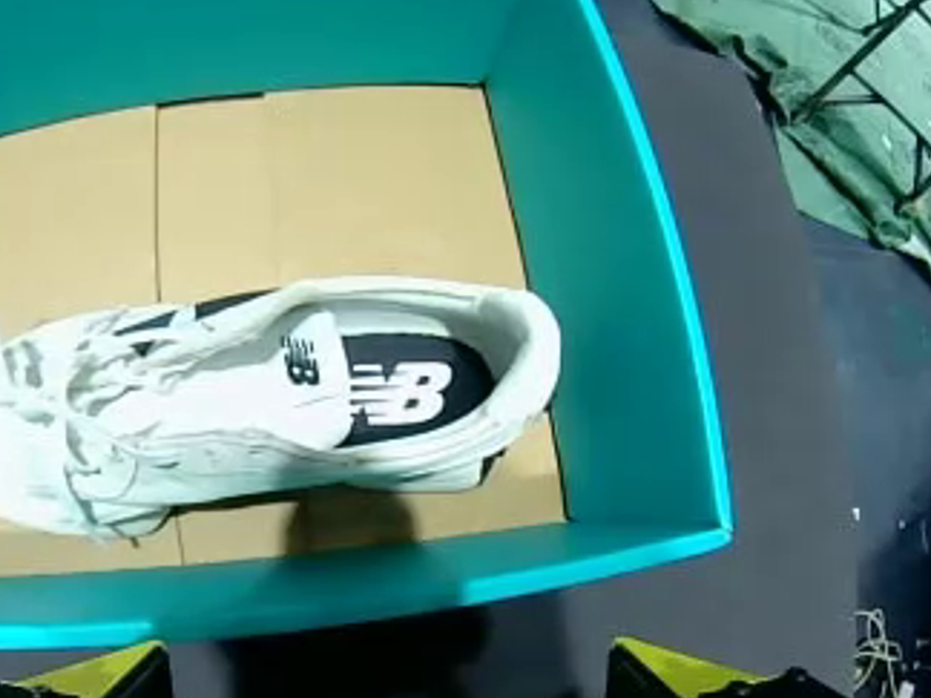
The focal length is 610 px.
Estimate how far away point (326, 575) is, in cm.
22.9
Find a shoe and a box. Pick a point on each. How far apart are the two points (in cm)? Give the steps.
Shoe: at (386, 383), depth ≈ 27.6 cm
Box: at (257, 15), depth ≈ 26.4 cm
Difference across the image ≈ 21.2 cm
Depth difference = 27.6 - 26.4 = 1.2 cm
Straight-line distance = sqrt(difference across the image^2 + depth difference^2) = sqrt(21.2^2 + 1.2^2) = 21.2 cm
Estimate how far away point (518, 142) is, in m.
0.33
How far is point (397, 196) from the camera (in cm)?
33.8
